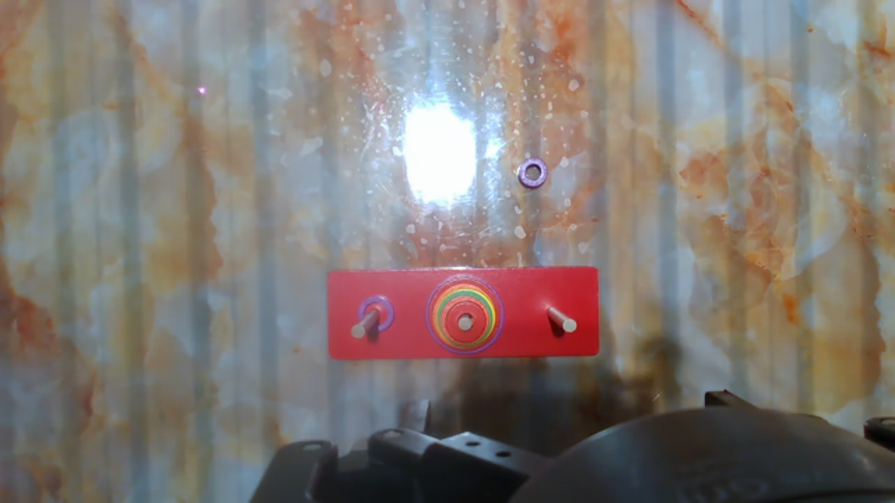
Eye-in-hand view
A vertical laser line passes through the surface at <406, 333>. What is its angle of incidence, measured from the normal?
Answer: 3°
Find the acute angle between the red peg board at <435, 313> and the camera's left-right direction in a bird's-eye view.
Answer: 1°
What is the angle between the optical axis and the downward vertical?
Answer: 2°
